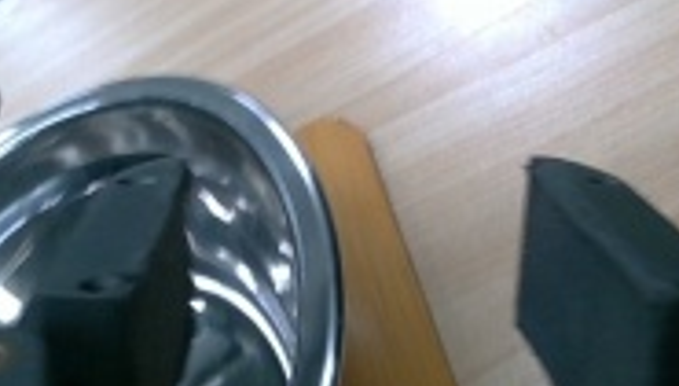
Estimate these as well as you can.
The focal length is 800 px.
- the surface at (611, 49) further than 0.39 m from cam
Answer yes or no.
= No
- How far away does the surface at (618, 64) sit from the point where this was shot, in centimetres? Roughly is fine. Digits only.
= 18
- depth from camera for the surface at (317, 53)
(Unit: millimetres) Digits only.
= 226
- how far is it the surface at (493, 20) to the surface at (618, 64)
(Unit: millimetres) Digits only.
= 36
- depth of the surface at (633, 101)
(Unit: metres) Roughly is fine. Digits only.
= 0.17
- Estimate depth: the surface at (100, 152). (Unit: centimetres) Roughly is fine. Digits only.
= 18
